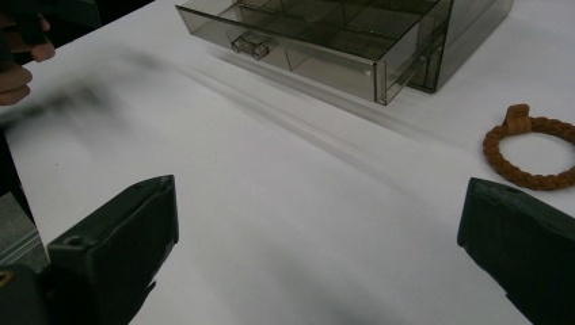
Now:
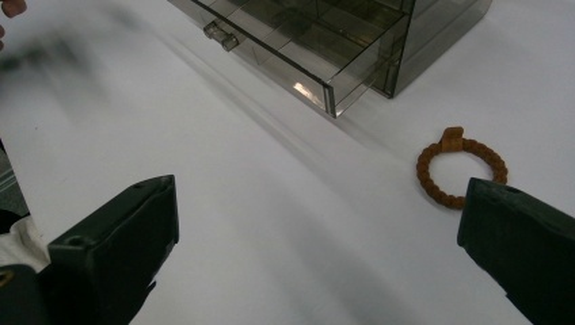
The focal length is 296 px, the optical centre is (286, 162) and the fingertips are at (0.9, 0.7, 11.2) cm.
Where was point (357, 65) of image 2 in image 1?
[398, 52]
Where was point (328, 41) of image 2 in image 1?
[359, 44]
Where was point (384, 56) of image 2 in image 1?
[423, 44]
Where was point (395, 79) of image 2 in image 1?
[438, 68]
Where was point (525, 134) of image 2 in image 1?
out of view
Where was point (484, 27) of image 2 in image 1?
[512, 24]
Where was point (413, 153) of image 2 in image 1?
[474, 139]
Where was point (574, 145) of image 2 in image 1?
out of view
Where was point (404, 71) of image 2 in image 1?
[447, 59]
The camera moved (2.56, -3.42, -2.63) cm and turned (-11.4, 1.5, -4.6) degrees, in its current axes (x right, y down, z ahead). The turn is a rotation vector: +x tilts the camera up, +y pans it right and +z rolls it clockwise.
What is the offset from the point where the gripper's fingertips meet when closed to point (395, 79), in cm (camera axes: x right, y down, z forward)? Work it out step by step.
Match in image 1: (438, 68)
Lens distortion: small
Corrected for the turn = (438, 68) rotated by (11.4, -1.5, 4.6) degrees = (451, 13)
Parallax in y = 13 - 79 = -66 px
Pixels from centre = 13 - 162 = -149 px
Depth = (focal length * move down - pixels from centre * move ahead) / parallax = (296 * (-3.42) - (-149) * (-2.63)) / (-66) = (-1012.32 - 391.87) / (-66) = -1404.19 / (-66) = 21.3 cm
Right of the camera = (x - centre x) * depth / focal length = (395 - 286) * 21.3 / 296 = 7.8 cm
Down from the camera = (y - centre y) * depth / focal length = (79 - 162) * 21.3 / 296 = -6.0 cm
From the fingertips = (right, down, depth) - fingertips = (7.8, -6.0, 21.3) - (0.9, 0.7, 11.2) = (6.9, -6.7, 10.1) cm
Is that point where the fingertips would close? no
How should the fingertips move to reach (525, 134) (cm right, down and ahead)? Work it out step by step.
Match in image 1: out of view, so can't triangulate
Depth ≈ 20.1 cm
Right of the camera ≈ 16.4 cm
Down from the camera ≈ -1.9 cm
From the fingertips = (right, down, depth) - fingertips = (16.4, -1.9, 20.1) - (0.9, 0.7, 11.2) = (15.5, -2.6, 8.9) cm
Is that point where the fingertips would close? no
